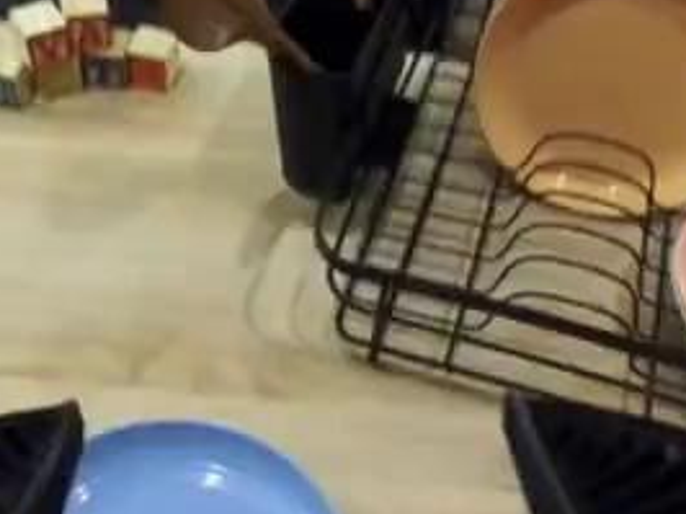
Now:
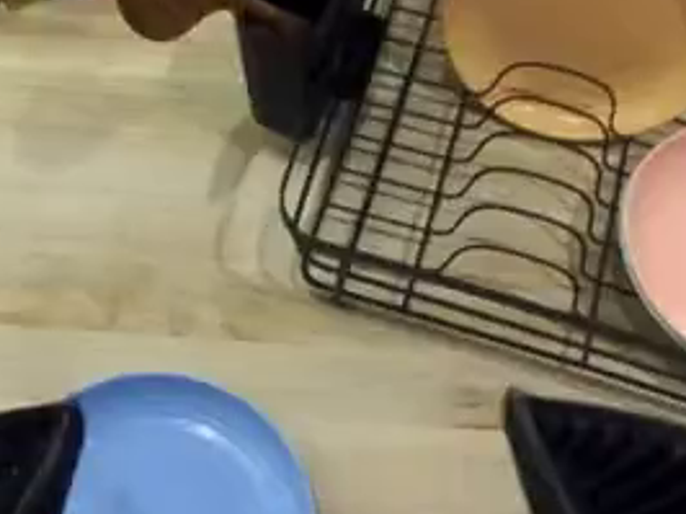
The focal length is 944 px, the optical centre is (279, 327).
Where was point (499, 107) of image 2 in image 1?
[534, 180]
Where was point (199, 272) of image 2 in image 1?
[228, 332]
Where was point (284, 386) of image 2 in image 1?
[319, 444]
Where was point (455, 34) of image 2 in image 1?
[488, 109]
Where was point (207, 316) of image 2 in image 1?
[236, 375]
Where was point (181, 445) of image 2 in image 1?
[206, 497]
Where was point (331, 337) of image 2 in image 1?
[370, 397]
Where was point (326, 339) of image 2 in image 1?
[364, 399]
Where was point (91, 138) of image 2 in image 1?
[121, 208]
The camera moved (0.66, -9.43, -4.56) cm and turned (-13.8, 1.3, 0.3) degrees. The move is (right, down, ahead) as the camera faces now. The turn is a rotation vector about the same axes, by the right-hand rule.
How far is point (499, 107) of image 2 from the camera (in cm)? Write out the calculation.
Match in image 1: (534, 180)
Lens distortion: small
Corrected for the turn = (534, 180) rotated by (13.8, -1.3, -0.3) degrees = (527, -67)
Shift in y = -67 − 107 = -174 px
Pixels from centre = -67 − 327 = -394 px
Depth = (focal length × move down − pixels from centre × move ahead) / shift = (944 × (-9.43) − (-394) × (-4.56)) / (-174) = (-8901.92 − 1796.64) / (-174) = -10698.56 / (-174) = 61.5 cm
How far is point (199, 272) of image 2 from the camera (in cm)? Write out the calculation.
Match in image 1: (228, 332)
Lens distortion: small
Corrected for the turn = (228, 332) rotated by (13.8, -1.3, -0.3) degrees = (204, 101)
Shift in y = 101 − 272 = -171 px
Pixels from centre = 101 − 327 = -226 px
Depth = (focal length × move down − pixels from centre × move ahead) / shift = (944 × (-9.43) − (-226) × (-4.56)) / (-171) = (-8901.92 − 1030.56) / (-171) = -9932.48 / (-171) = 58.1 cm
